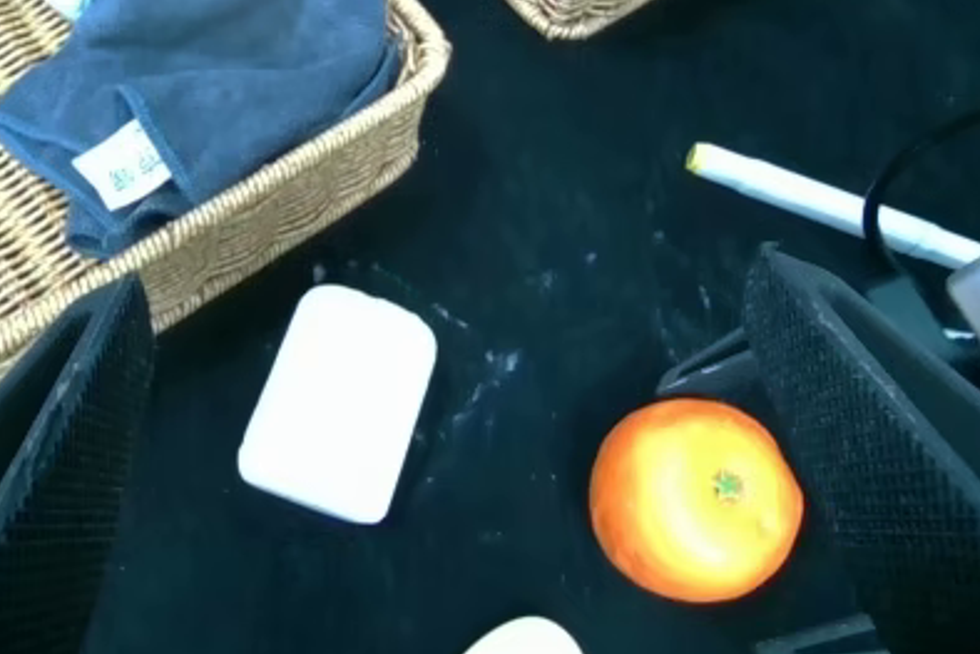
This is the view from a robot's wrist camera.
Q: Is the orange at pixel (695, 501) wider than 40 millimetres across?
A: Yes
Q: Given the location of the orange at pixel (695, 501), what camera-frame translation (left/right, up/down, forward/back) would bring the soap bar at pixel (339, 404) to it? (Unit: millimetres) A rough figure will do.
A: Right by 126 millimetres; down by 31 millimetres; back by 27 millimetres
